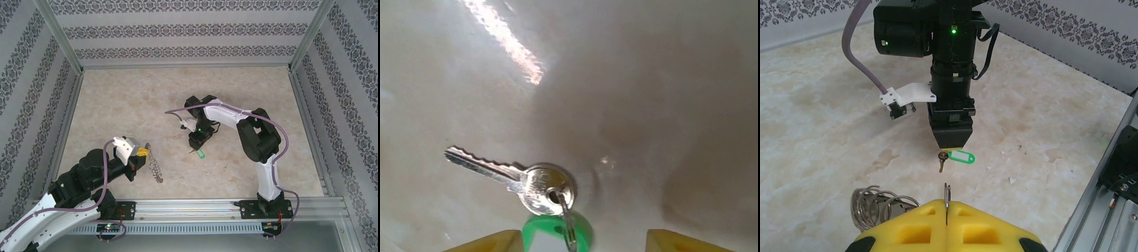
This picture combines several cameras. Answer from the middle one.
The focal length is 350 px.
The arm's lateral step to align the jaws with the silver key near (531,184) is 1.6 centimetres left.
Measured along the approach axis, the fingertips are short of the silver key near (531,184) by 1.8 centimetres.
